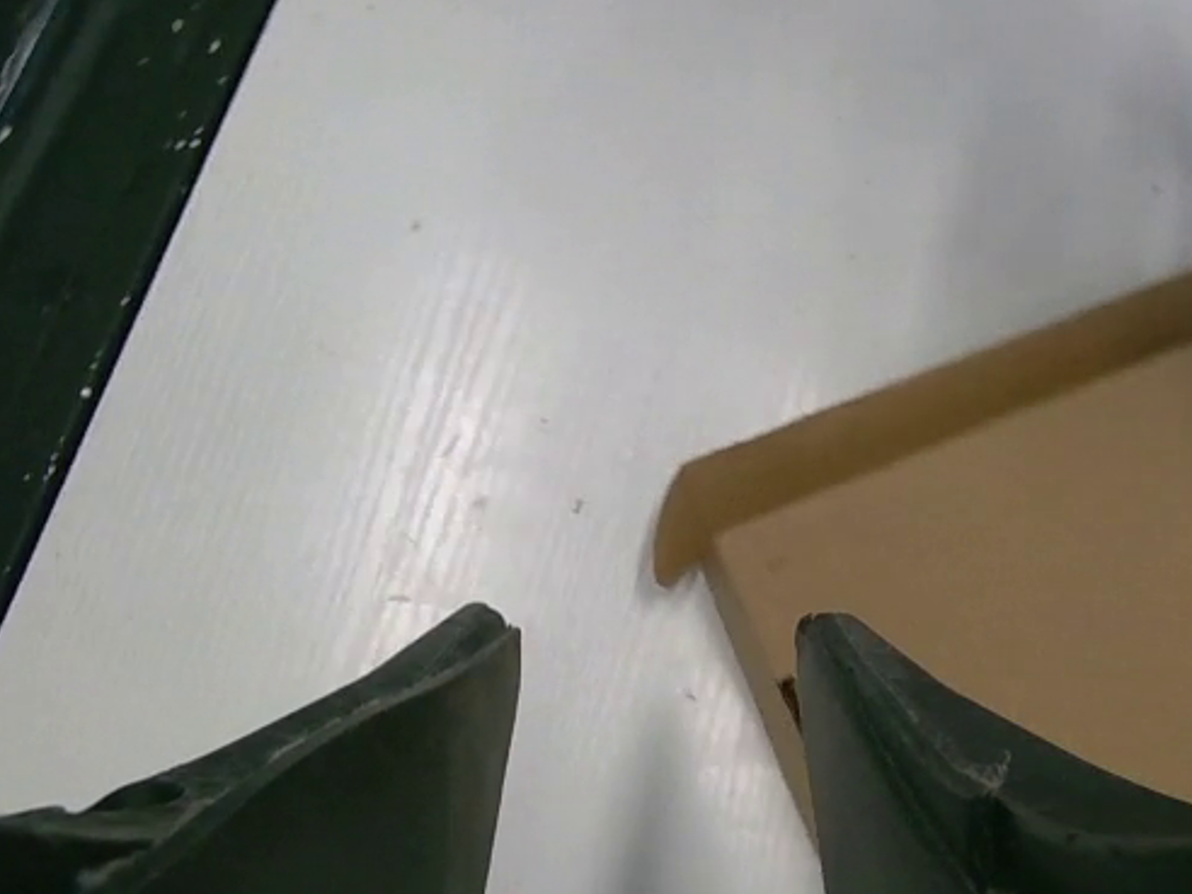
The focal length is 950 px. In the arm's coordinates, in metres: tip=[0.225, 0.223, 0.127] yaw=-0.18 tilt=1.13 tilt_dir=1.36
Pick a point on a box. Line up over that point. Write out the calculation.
Box: pixel (1152, 524)
Going straight down, the gripper lands at: (630, 694)
Offset right in the image ≈ 0.135 m
Offset up in the image ≈ 0.042 m
Image right, in the arm's axes = (cos(yaw), sin(yaw)) = (cos(-0.18), sin(-0.18)) = (0.984, -0.179)
Image up, in the arm's axes = (-sin(yaw), cos(yaw)) = (0.179, 0.984)
Move = offset right * image right + offset up * image up = 0.135 * (0.984, -0.179) + 0.042 * (0.179, 0.984) = (0.140, 0.017) m
Target = tip + move = (0.225, 0.223) + (0.140, 0.017) = (0.365, 0.240) m
Distance to move = sqrt(0.140^2 + 0.017^2) = 0.141 m
Already lined up (within 0.02 m)? 0.141 >= 0.02, so no
